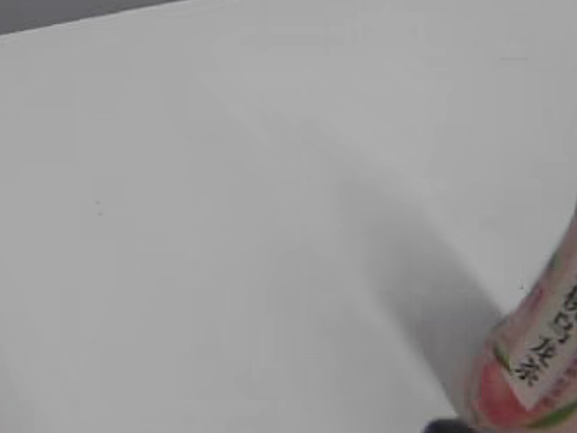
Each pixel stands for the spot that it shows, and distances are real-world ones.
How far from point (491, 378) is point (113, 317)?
7.34 inches

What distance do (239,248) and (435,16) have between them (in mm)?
273

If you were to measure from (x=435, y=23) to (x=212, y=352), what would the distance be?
331mm

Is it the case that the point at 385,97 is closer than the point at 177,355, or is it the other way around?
the point at 177,355

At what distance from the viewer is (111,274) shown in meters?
0.445

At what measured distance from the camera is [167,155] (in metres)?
0.508

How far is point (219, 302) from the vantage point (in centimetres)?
44.7

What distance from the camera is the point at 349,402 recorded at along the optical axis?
424mm

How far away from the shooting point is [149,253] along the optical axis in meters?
0.459

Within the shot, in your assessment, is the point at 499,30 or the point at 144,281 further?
the point at 499,30

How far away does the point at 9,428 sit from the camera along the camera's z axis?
0.378 meters

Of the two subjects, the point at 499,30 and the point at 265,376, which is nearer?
the point at 265,376

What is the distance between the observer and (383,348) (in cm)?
44.8

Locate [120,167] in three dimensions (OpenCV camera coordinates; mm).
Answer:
(-99, -29, 495)

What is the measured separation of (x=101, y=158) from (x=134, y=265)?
3.17 inches

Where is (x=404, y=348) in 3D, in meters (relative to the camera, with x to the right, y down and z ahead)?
(0.060, 0.069, 0.451)

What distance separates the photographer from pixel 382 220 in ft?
1.663

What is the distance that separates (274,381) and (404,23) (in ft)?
1.041

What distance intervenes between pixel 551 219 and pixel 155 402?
27.2cm

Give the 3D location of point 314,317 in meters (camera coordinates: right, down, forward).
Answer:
(0.014, 0.054, 0.453)

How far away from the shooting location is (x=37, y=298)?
0.425m
